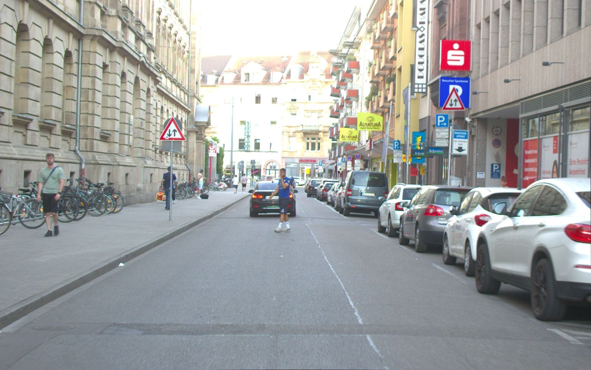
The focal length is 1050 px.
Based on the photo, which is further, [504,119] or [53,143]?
[504,119]

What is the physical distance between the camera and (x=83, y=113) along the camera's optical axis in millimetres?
39149

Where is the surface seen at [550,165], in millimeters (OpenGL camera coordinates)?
(7575, 463, -31075)

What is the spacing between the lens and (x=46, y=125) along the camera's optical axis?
3314cm

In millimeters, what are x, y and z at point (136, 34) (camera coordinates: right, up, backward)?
(-6859, 6366, -46196)

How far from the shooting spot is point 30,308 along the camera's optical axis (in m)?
11.6

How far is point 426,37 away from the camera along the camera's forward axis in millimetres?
55015

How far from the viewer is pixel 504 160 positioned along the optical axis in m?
41.8

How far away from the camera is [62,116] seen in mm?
35503

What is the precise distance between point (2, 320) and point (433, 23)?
46398mm

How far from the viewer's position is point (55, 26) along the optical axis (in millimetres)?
33948

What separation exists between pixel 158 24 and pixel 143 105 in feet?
19.8

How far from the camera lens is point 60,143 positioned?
116ft

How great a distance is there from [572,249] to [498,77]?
28.1m

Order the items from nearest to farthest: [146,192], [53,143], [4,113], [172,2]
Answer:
[4,113] → [53,143] → [146,192] → [172,2]

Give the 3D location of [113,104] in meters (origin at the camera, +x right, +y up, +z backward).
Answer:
(-7.29, 3.08, -42.62)

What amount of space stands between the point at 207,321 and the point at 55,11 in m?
23.5

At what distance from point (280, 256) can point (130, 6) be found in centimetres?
2743

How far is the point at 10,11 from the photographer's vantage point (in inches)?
1126

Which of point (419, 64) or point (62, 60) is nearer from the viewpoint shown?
point (62, 60)

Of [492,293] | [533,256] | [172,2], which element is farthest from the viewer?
[172,2]

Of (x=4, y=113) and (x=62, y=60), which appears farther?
(x=62, y=60)

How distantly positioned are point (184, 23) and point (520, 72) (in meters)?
44.6
